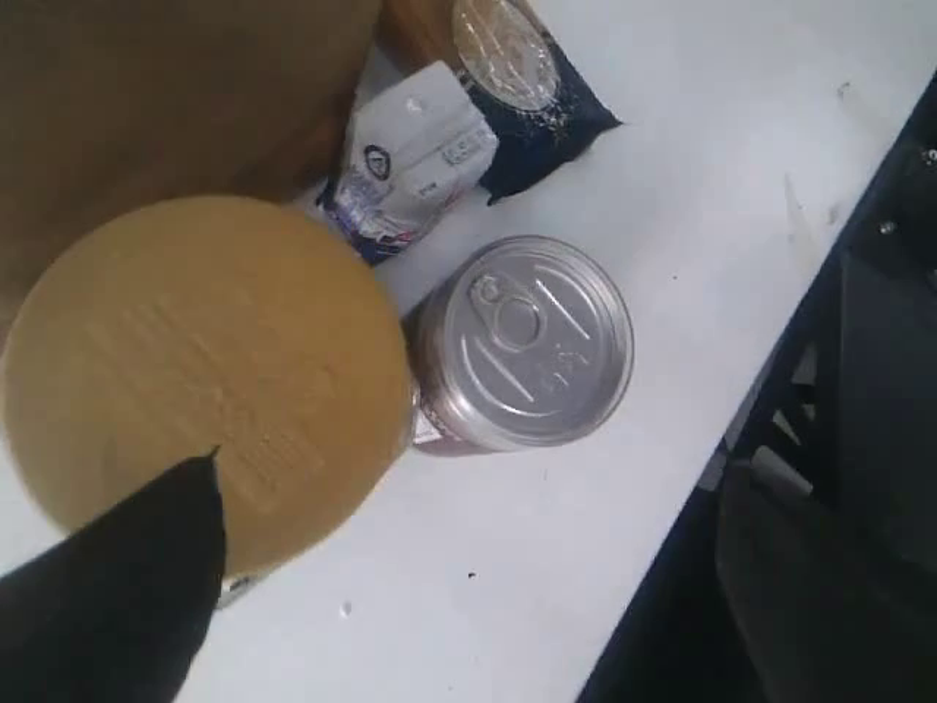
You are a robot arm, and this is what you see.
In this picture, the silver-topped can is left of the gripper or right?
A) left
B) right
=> B)
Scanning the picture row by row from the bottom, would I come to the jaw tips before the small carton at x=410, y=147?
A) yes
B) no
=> A)
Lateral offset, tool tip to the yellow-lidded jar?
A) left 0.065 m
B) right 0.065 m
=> A)
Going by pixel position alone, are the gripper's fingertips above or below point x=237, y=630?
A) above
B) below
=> A)
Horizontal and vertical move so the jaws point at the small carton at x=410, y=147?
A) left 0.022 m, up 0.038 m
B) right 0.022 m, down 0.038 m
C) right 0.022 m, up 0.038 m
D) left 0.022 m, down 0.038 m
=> A)
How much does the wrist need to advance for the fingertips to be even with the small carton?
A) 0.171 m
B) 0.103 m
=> A)
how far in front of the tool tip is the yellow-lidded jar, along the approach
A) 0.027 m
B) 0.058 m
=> B)
